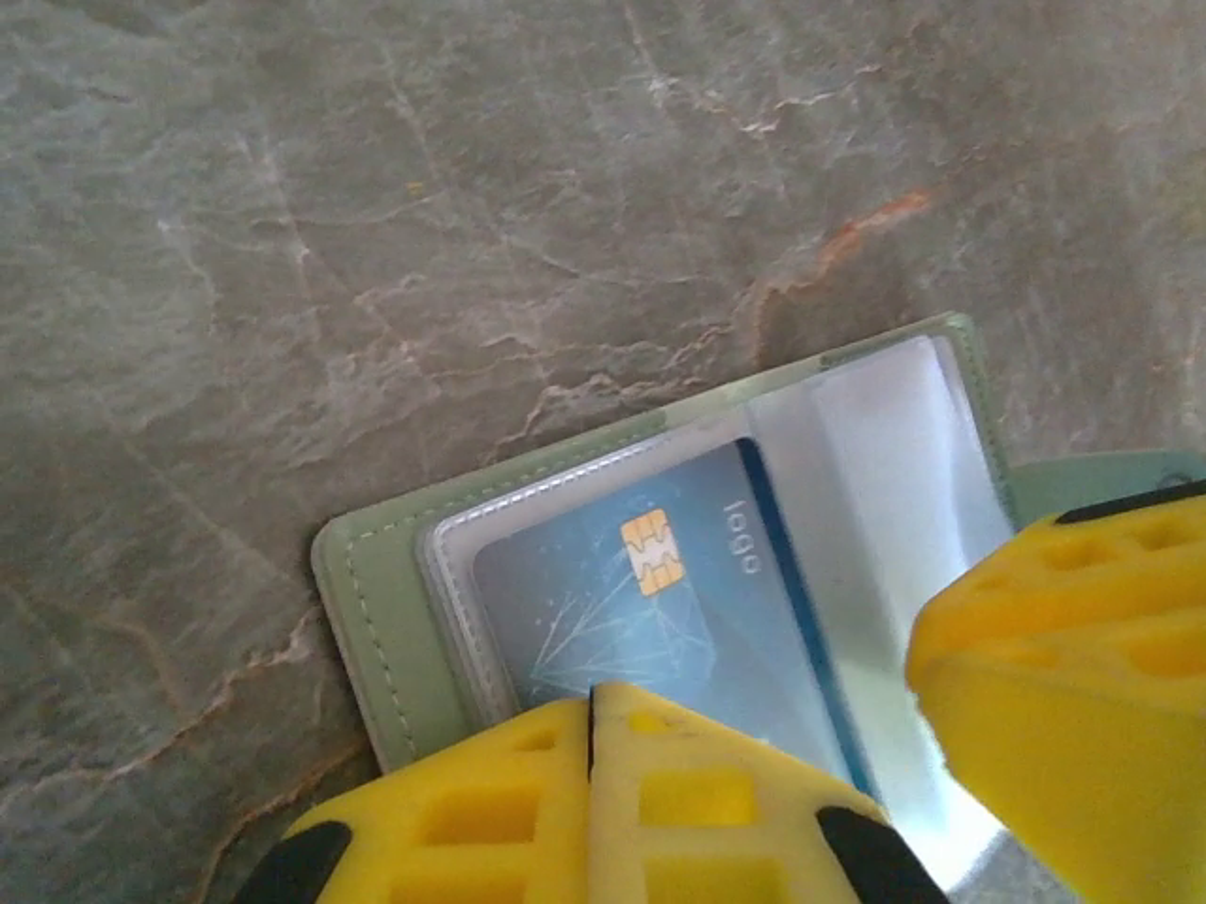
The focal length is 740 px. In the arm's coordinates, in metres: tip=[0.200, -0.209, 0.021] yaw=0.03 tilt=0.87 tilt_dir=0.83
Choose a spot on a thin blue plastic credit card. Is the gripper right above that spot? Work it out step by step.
Thin blue plastic credit card: at (641, 613)
Going straight down, the gripper lands at: (542, 711)
Offset right in the picture ≈ 0.012 m
Offset up in the picture ≈ 0.014 m
Picture right, in the arm's axes = (cos(yaw), sin(yaw)) = (cos(0.03), sin(0.03)) = (1.000, 0.030)
Picture up, in the arm's axes = (-sin(yaw), cos(yaw)) = (-0.030, 1.000)
Move = offset right × picture right + offset up × picture up = 0.012 × (1.000, 0.030) + 0.014 × (-0.030, 1.000) = (0.012, 0.014) m
Target = tip + move = (0.200, -0.209) + (0.012, 0.014) = (0.212, -0.195) m
Length of the move = √(0.012² + 0.014²) = 0.018 m
Lined up (within 0.02 m)? 0.018 < 0.02, so yes
